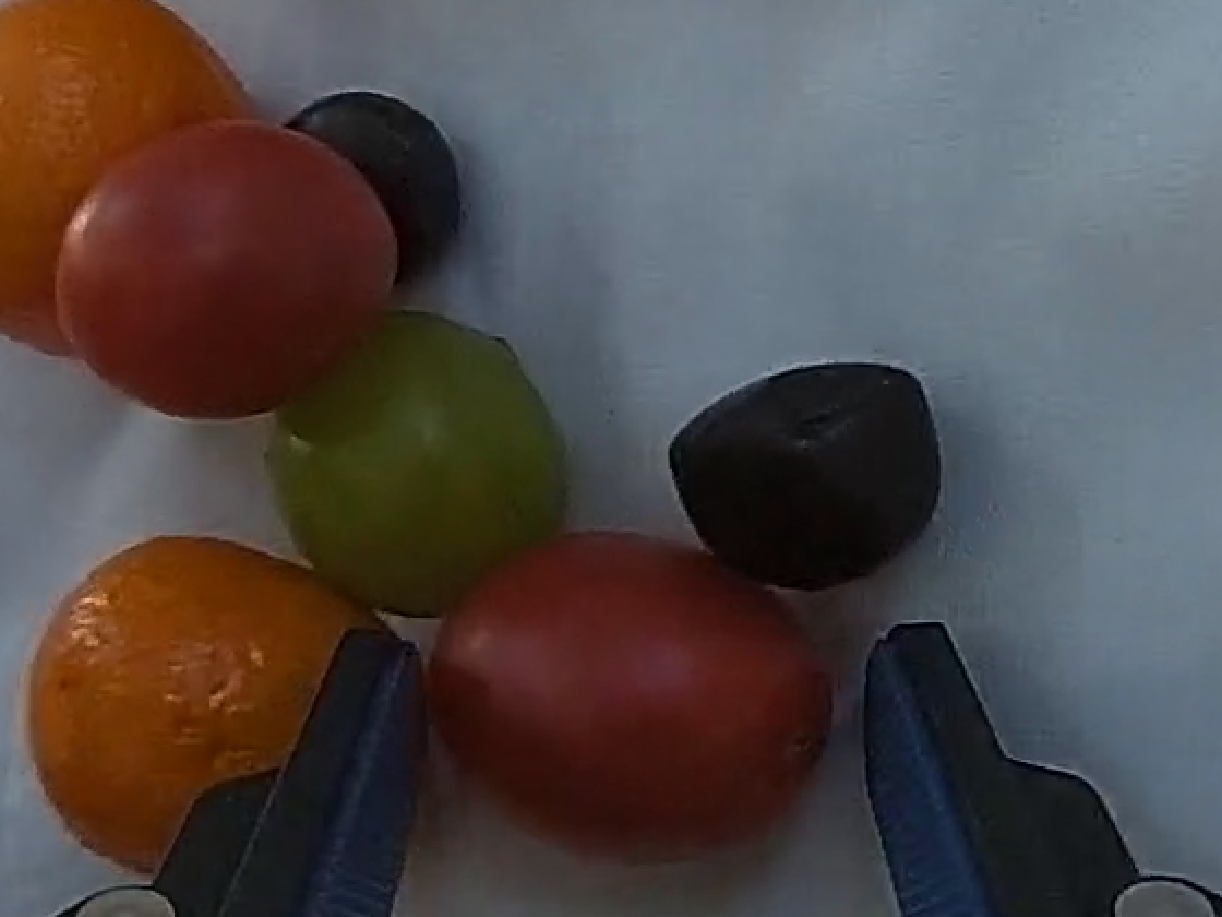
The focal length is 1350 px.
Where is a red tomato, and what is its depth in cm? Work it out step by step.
Pixel: (629, 693)
Endpoints: (448, 615), (808, 778)
Size in pixels = √((808 − 448)² + (778 − 615)²) = 395 px
Physical size ≈ 3.6 cm
Distance = focal length × physical size ÷ size in pixels = 1350 × 3.6 ÷ 395 = 12.3 cm
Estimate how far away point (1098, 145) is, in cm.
11.4
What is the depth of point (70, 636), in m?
0.126
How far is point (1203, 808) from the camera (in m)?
0.104
